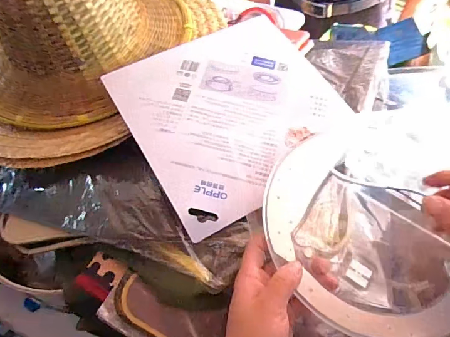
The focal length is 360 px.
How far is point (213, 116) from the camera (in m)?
0.437
